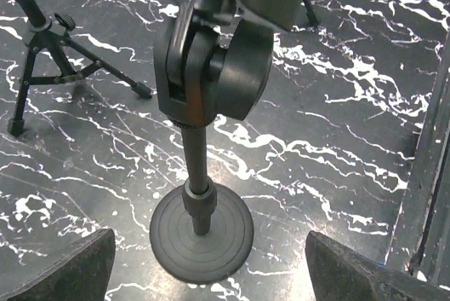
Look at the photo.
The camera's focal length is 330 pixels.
With the gripper as reference, the tripod stand seen at (45,33) sits to the left.
The remaining forward travel before the fingers are even with the tripod stand seen at (45,33) is 24.5cm.
